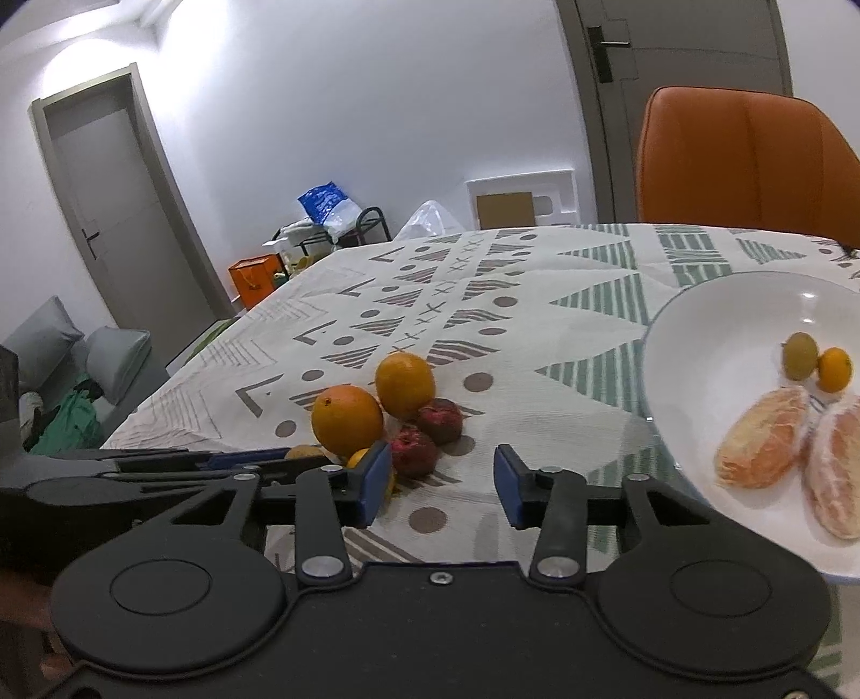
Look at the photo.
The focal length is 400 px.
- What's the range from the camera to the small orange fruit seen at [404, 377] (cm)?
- 22.1 cm
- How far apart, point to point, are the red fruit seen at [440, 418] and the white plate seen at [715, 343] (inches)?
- 6.4 in
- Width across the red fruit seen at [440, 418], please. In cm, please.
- 2.4 cm
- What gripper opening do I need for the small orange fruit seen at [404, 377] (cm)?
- 3.5 cm
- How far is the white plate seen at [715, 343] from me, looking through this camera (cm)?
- 19.3 cm
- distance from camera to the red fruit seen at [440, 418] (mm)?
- 207 mm
